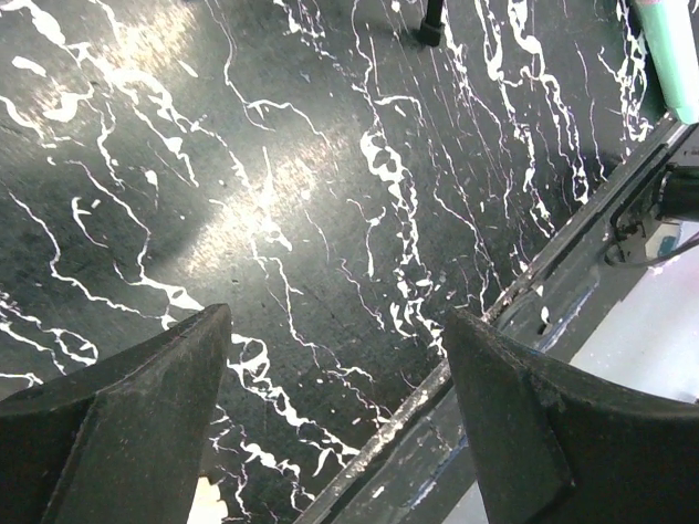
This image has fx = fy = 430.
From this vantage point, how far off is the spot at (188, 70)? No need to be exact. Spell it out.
Nine inches
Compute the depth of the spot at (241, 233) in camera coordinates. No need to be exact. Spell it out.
Ten inches
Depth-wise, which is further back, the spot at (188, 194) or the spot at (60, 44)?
The spot at (188, 194)
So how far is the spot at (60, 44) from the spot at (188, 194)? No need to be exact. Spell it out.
Three inches
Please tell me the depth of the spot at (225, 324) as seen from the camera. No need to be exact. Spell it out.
Six inches
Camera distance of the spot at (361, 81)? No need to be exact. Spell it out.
Eleven inches
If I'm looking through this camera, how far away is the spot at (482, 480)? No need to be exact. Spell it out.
Four inches
